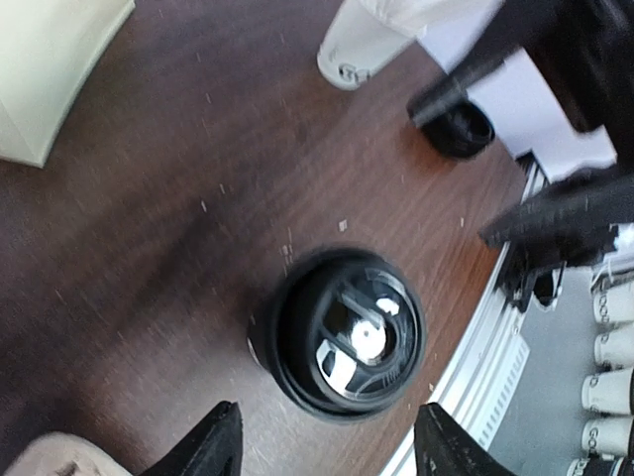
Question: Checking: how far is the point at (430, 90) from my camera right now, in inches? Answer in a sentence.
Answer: Along the camera's viewing axis, the point at (430, 90) is 4.4 inches out.

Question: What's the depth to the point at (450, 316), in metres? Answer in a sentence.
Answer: Looking through the camera, the point at (450, 316) is about 0.338 metres away.

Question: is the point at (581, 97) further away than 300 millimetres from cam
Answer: No.

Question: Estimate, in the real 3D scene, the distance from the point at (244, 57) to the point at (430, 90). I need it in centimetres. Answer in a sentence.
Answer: The 3D distance between the point at (244, 57) and the point at (430, 90) comes to 26.9 centimetres.

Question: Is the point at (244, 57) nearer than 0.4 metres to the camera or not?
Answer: Yes.

